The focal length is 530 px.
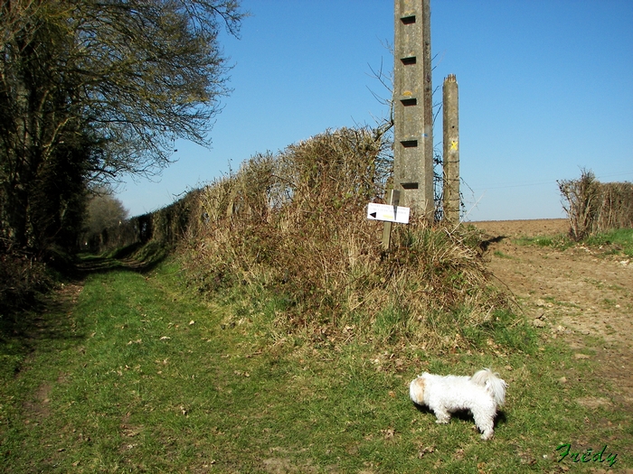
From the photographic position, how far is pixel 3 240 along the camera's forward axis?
1216 cm

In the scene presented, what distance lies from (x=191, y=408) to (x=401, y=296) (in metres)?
3.15

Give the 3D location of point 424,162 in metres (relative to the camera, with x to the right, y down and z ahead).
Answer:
(1.74, -1.19, 8.60)

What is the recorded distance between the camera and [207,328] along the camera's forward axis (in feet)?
28.9

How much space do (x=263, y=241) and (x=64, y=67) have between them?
8198 mm

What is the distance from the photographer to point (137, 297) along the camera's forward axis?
11672 millimetres

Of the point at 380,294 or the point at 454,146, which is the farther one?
the point at 454,146

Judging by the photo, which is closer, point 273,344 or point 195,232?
point 273,344

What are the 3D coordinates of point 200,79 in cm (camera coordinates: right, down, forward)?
(-350, -477, 1608)

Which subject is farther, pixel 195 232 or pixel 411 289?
pixel 195 232

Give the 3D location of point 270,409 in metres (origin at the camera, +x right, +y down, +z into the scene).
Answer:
(-0.49, 1.84, 5.68)

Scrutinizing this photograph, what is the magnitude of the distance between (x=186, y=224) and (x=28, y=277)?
7022 mm

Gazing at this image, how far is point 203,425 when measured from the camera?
5289 millimetres

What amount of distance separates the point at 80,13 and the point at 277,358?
37.5ft

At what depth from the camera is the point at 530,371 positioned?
20.1ft

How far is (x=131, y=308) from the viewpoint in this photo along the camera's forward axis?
34.1 ft

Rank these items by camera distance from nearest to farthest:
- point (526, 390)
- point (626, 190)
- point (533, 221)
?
point (526, 390) → point (626, 190) → point (533, 221)

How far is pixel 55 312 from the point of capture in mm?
10477

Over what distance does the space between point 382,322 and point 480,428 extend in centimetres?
247

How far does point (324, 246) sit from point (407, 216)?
66.4 inches

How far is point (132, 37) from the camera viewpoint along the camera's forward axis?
47.5ft

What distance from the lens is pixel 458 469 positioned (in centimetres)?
432

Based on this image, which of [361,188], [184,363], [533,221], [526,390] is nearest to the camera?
[526,390]
